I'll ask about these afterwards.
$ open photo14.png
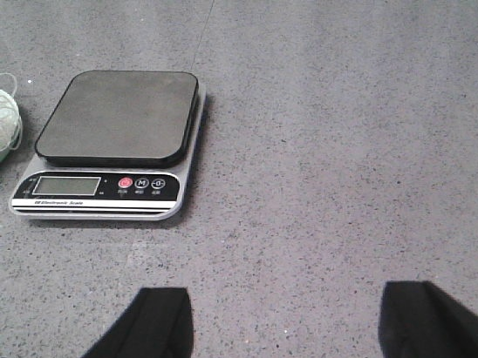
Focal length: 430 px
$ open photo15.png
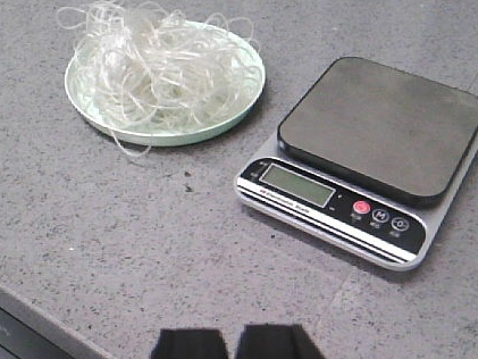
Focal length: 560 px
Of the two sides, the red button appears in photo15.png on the right.
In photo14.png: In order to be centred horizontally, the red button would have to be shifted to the right.
